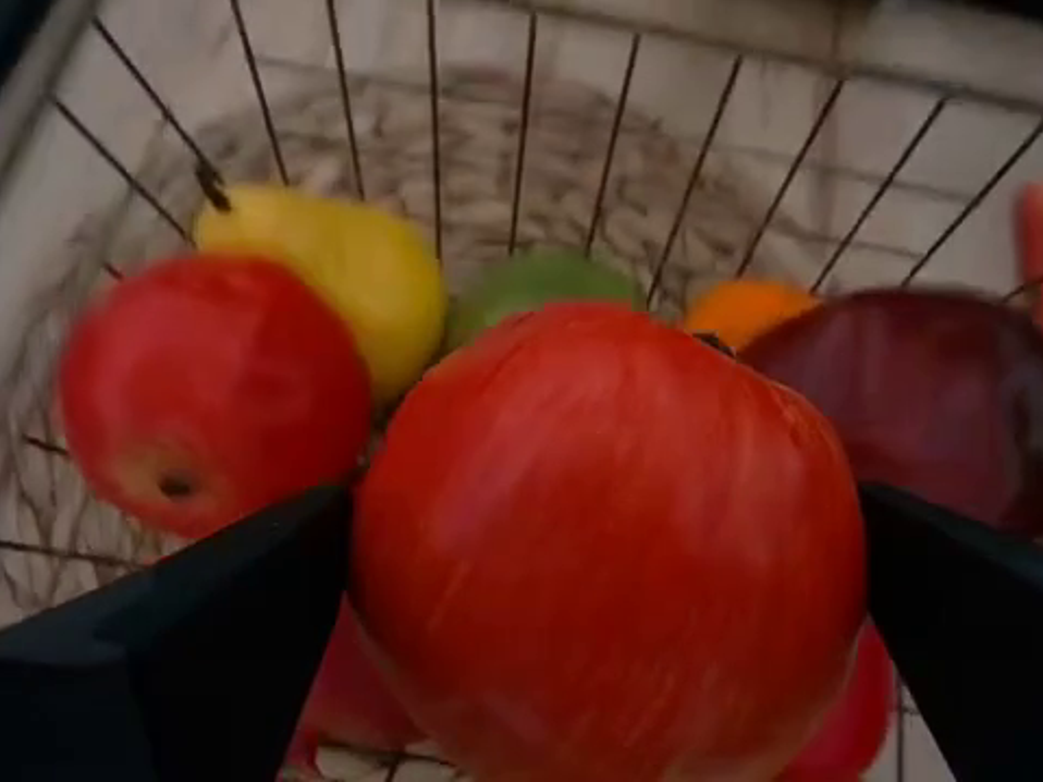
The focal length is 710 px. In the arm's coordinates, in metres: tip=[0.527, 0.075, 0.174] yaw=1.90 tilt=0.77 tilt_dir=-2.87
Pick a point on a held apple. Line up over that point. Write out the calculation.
Held apple: at (608, 567)
Going straight down, the gripper lands at: (614, 519)
Error right in the picture ~ -0.005 m
Error up in the picture ~ -0.013 m
Picture right, in the arm's axes = (cos(yaw), sin(yaw)) = (cos(1.90), sin(1.90)) = (-0.323, 0.946)
Picture up, in the arm's axes = (-sin(yaw), cos(yaw)) = (-0.946, -0.323)
Move = error right * picture right + error up * picture up = -0.005 * (-0.323, 0.946) + (-0.013) * (-0.946, -0.323) = (0.014, -0.001) m
Target = tip + move = (0.527, 0.075) + (0.014, -0.001) = (0.541, 0.074) m
Distance to move = sqrt(0.014**2 + (-0.001)**2) = 0.014 m
Lined up before moving (within 0.02 m)? 0.014 < 0.02, so yes
